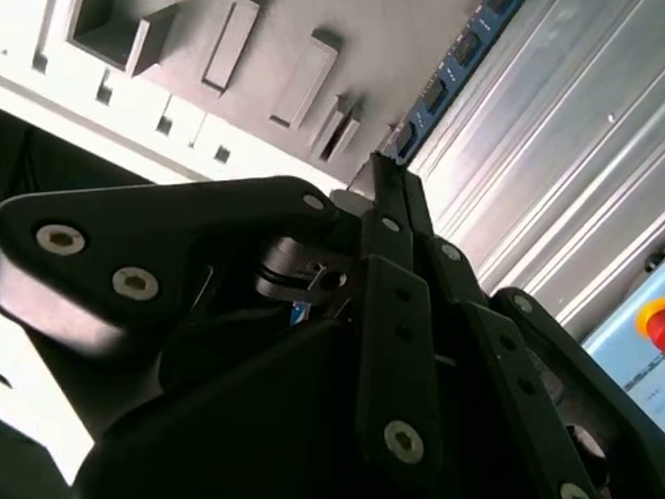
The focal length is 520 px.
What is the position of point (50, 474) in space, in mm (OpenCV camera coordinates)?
(-938, 750, 1775)

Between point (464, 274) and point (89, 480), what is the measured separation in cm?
9.2

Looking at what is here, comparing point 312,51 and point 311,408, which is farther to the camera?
point 312,51

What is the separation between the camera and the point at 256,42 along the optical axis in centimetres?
28.8

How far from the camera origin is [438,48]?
0.284m

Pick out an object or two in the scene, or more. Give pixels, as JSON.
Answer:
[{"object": "blue-green board", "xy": [470, 43]}]

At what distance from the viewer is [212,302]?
107 mm

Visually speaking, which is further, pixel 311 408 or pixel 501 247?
pixel 501 247

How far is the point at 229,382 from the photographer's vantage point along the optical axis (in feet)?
0.237

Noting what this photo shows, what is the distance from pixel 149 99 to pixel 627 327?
346 millimetres

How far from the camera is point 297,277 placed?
0.115 m

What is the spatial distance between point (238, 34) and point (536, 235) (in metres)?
0.232

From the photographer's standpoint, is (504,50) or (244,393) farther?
(504,50)

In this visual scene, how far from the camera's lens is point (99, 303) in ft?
0.230

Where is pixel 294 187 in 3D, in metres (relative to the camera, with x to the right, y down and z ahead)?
(-0.009, -0.014, 0.118)

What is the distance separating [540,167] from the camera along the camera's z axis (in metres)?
0.324

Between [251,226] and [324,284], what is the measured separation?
2.5 centimetres

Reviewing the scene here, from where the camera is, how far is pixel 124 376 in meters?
0.075
